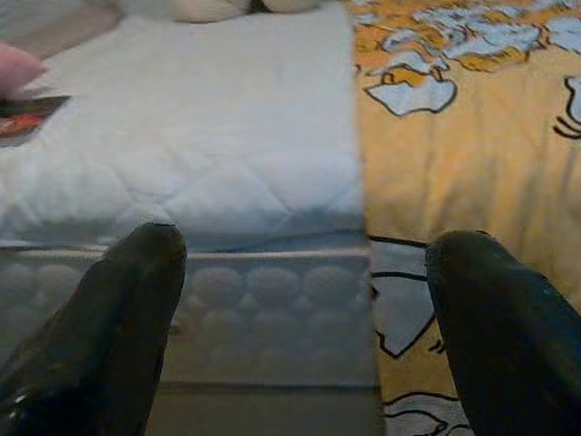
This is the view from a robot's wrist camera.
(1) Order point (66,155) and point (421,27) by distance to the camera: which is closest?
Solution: Should be point (66,155).
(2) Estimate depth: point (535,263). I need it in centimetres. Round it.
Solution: Somewhere near 50 centimeters.
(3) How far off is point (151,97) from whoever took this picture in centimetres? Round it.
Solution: 74 centimeters or so.
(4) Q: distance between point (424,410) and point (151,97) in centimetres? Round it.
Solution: roughly 60 centimeters
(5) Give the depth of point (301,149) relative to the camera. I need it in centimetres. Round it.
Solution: The depth is 56 centimeters.
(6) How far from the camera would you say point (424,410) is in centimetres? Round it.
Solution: Roughly 59 centimeters.
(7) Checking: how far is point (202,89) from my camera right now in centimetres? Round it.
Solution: It's about 75 centimeters away.
